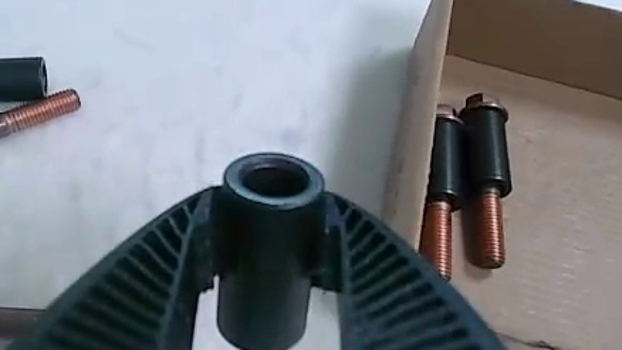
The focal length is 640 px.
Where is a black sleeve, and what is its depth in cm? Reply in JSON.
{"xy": [271, 248], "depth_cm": 12.3}
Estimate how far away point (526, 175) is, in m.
0.275
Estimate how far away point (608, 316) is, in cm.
24.2
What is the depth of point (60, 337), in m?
0.090
